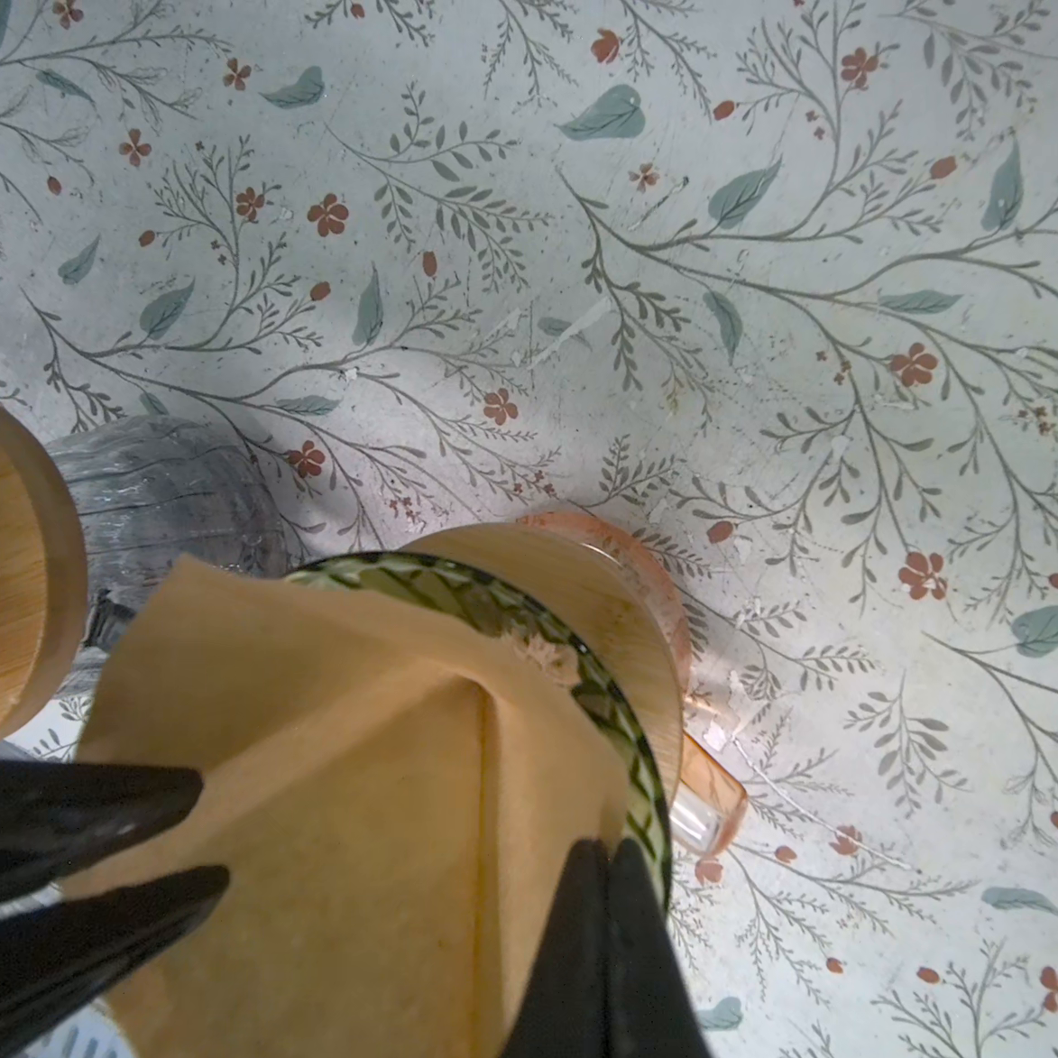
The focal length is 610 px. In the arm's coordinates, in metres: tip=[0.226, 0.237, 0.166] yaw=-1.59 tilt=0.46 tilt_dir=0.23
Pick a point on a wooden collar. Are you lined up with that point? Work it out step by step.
Wooden collar: pixel (9, 524)
Where the gripper would land: (649, 648)
Error right in the picture ≈ -0.162 m
Error up in the picture ≈ 0.050 m
Picture right, in the arm's axes = (cos(yaw), sin(yaw)) = (cos(-1.59), sin(-1.59)) = (-0.019, -1.000)
Picture up, in the arm's axes = (-sin(yaw), cos(yaw)) = (1.000, -0.019)
Move = error right · picture right + error up · picture up = -0.162 · (-0.019, -1.000) + 0.050 · (1.000, -0.019) = (0.053, 0.161) m
New position = tip + move = (0.226, 0.237) + (0.053, 0.161) = (0.279, 0.398) m
Distance to move = √(0.053² + 0.161²) = 0.169 m
Lined up (within 0.02 m)? 0.169 ≥ 0.02, so no
